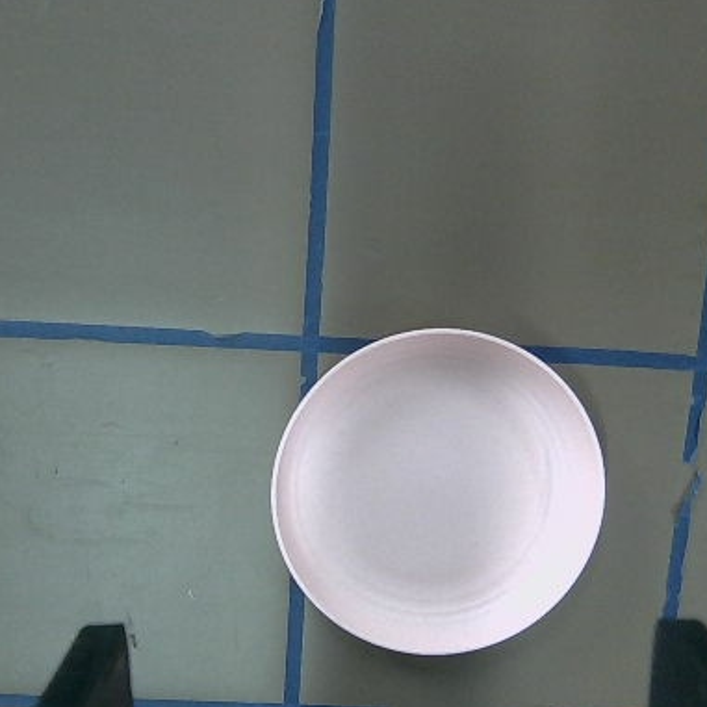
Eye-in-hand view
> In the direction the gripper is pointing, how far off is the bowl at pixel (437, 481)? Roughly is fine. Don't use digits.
thirty-seven centimetres
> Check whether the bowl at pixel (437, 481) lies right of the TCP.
yes
